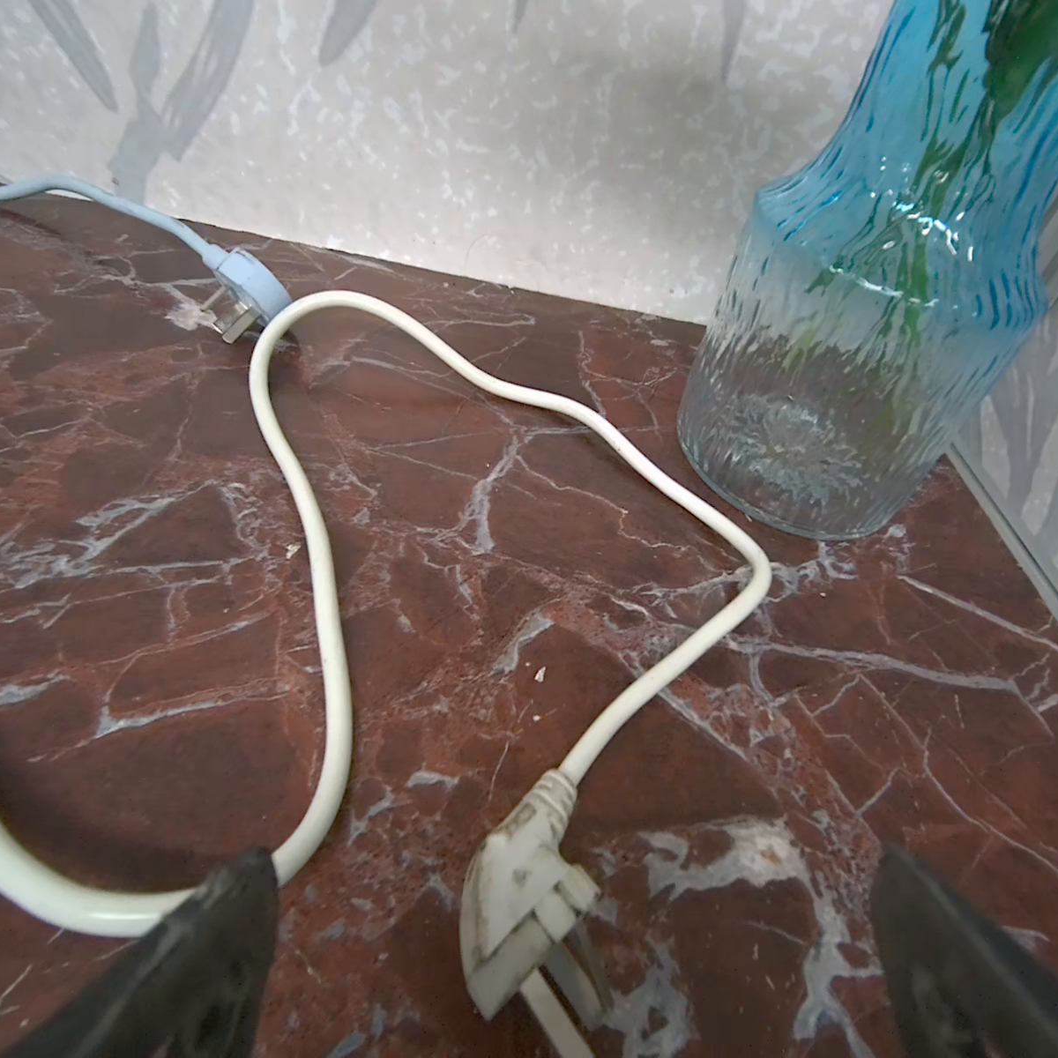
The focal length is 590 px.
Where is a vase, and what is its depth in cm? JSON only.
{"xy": [881, 306], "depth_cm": 21.9}
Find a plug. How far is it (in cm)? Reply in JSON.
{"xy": [528, 894], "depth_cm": 13.8}
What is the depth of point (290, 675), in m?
0.19
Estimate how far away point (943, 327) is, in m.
0.22
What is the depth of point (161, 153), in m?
0.38
